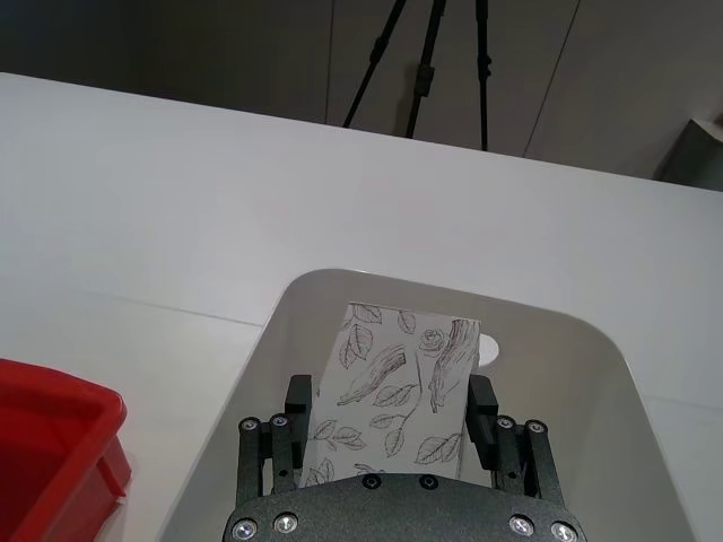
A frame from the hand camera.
Query: What is the distance between the camera and the spot at 150,269?
Result: 18.4 inches
Query: How far does the spot at 125,250 lie from the point of view of this shot?
Result: 19.0 inches
Query: Where along the depth axis is the spot at 182,236, counting from the camera?
Result: 20.0 inches
Query: Depth reading at the spot at 210,228?
Result: 20.7 inches
